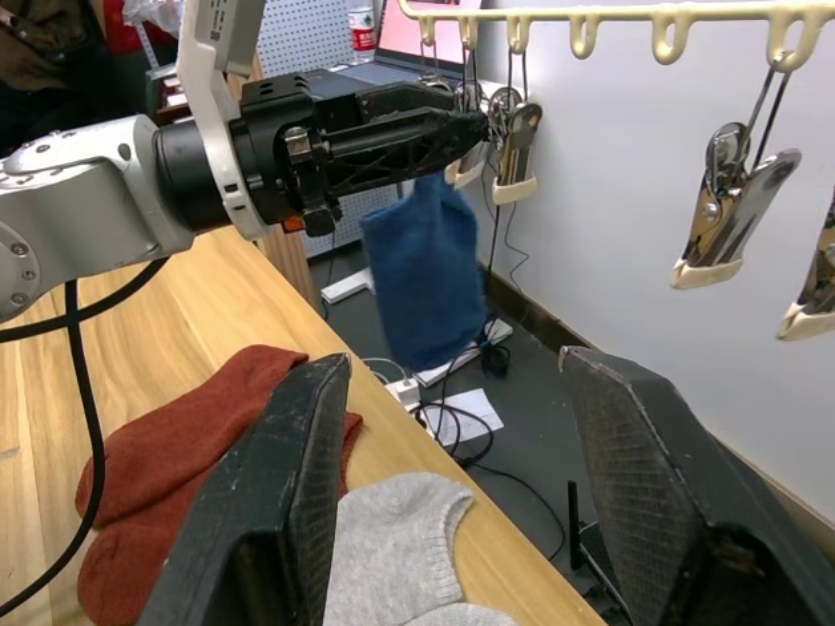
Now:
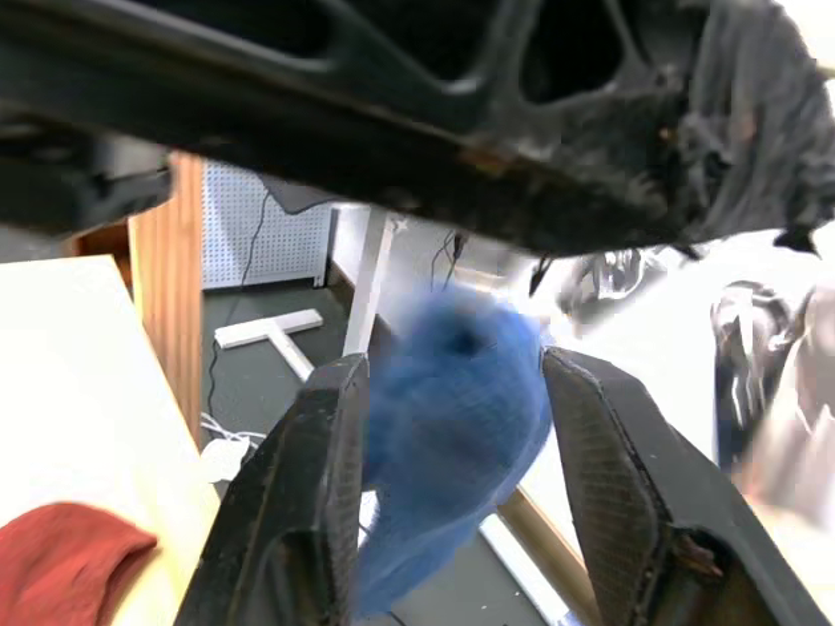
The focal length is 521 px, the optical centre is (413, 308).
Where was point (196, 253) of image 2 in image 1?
hidden
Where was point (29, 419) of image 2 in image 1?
[220, 317]
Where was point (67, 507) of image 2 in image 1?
[256, 347]
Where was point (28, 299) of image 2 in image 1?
[193, 258]
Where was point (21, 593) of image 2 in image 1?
[248, 383]
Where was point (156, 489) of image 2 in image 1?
[302, 336]
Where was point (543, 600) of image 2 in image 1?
hidden
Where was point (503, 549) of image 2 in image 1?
hidden
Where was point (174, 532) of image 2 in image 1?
[318, 353]
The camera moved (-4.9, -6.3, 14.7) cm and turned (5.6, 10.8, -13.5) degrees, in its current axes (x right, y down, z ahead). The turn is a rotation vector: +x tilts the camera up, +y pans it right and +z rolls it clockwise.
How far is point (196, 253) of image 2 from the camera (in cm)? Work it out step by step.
Match in image 1: hidden, so can't triangulate
Estimated depth: about 39.9 cm
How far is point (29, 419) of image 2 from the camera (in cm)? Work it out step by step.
Match in image 1: (220, 317)
Lens distortion: small
Without the rotation = (220, 317) rotated by (-5.6, -10.8, 13.5) degrees = (96, 309)
Disparity in y = 309 - 419 = -110 px
Pixels from centre = 309 - 308 = 1 px
Depth = (focal length * move down - pixels from centre * move ahead) / disparity = (521 * (-6.3) - 1 * 14.7) / (-110) = (-3282.3 - 14.7) / (-110) = -3297 / (-110) = 30.0 cm
